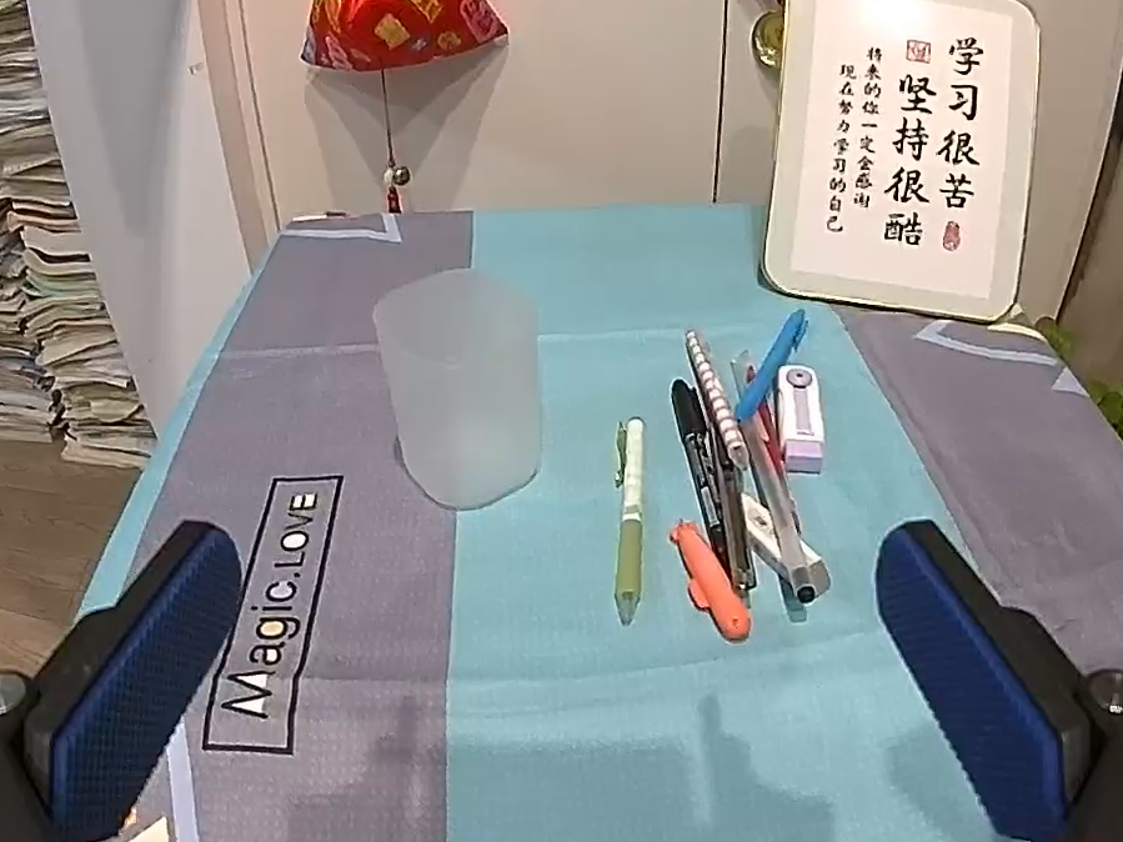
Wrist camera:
Q: Which direction, left or right as seen by the camera, moves the frosted cup horizontally farther from the white eraser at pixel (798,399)?
A: Left
Q: Starting at the middle of the photo, does the path to the blue pen at pixel (798,320) head towards or away from the left border?
A: Away from
Q: If the camera were focused on the blue pen at pixel (798,320), would switching to the frosted cup mean focusing nearer?
A: Yes
Q: Someone behind the camera has a finger on the blue pen at pixel (798,320). Should I tell them to slide it left or right to reach the frosted cup?
A: Left
Q: If the arm slides the green pen at pixel (625,432) to the left in the image, does that move it away from or toward the white eraser?
A: Away from
Q: A time-of-flight sensor at the camera times light round trips. Which gives the shorter round trip: the frosted cup or the blue pen at pixel (798,320)?
A: The frosted cup
